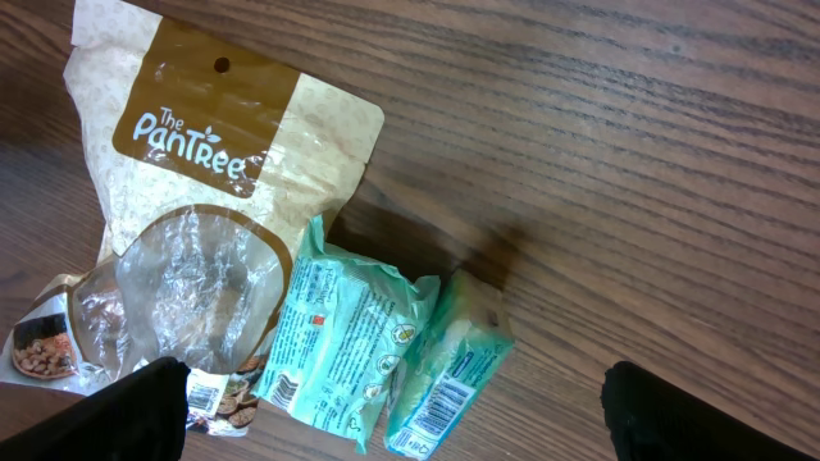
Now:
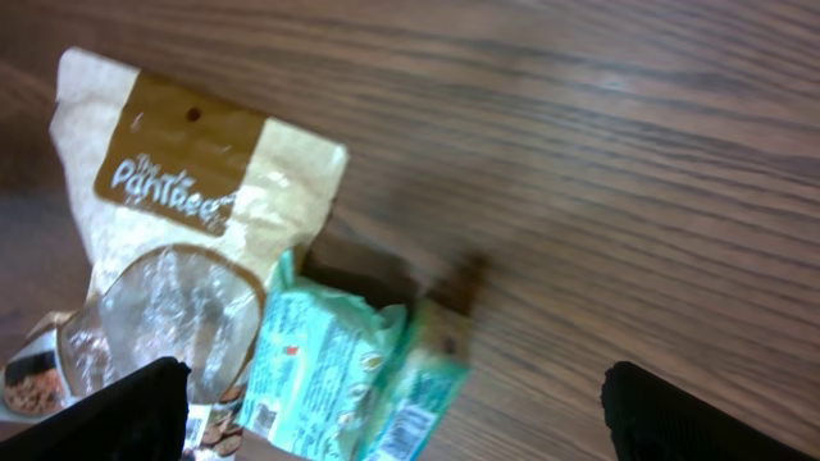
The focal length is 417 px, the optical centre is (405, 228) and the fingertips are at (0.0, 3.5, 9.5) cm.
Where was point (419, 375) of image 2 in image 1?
[461, 347]
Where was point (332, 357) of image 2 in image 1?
[362, 328]
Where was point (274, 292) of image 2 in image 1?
[303, 259]
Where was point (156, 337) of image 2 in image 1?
[176, 302]
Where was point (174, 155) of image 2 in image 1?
[200, 109]
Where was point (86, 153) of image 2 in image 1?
[104, 102]
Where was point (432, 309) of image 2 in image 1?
[467, 281]
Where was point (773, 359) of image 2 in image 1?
[818, 343]
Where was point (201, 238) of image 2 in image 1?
[227, 199]
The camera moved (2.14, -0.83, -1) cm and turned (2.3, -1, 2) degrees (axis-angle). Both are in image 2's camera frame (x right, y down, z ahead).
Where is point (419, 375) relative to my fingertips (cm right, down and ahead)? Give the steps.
In image 1: (461, 347)
Lens distortion: small
Corrected for the turn = (461, 347) rotated by (-2.3, 1, -2) degrees = (474, 363)
Shift in x = 474 - 419 = 55 px
Pixels from centre = 474 - 405 = 69 px
Depth = (focal length * move right - pixels from centre * move ahead) / shift = (417 * 2.14 - 69 * (-1)) / 55 = (892.38 - (-69)) / 55 = 961.38 / 55 = 17.5 cm
Right of the camera = (x - centre x) * depth / focal length = (419 - 405) * 17.5 / 417 = 0.6 cm
Down from the camera = (y - centre y) * depth / focal length = (375 - 228) * 17.5 / 417 = 6.2 cm
Offset = (right, down, depth) - fingertips = (0.6, 6.2, 17.5) - (0.0, 3.5, 9.5) = (0.6, 2.7, 8.0) cm
Would the fingertips close on that exact spot? no
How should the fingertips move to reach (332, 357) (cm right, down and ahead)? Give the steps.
In image 1: (362, 328)
Lens distortion: small
Corrected for the turn = (362, 328) rotated by (-2.3, 1, -2) degrees = (373, 347)
Shift in x = 373 - 332 = 41 px
Pixels from centre = 373 - 405 = -32 px
Depth = (focal length * move right - pixels from centre * move ahead) / shift = (417 * 2.14 - (-32) * (-1)) / 41 = (892.38 - 32) / 41 = 860.38 / 41 = 21.0 cm
Right of the camera = (x - centre x) * depth / focal length = (332 - 405) * 21.0 / 417 = -3.7 cm
Down from the camera = (y - centre y) * depth / focal length = (357 - 228) * 21.0 / 417 = 6.5 cm
Offset = (right, down, depth) - fingertips = (-3.7, 6.5, 21.0) - (0.0, 3.5, 9.5) = (-3.7, 3.0, 11.5) cm
Would the fingertips close on that exact spot? no
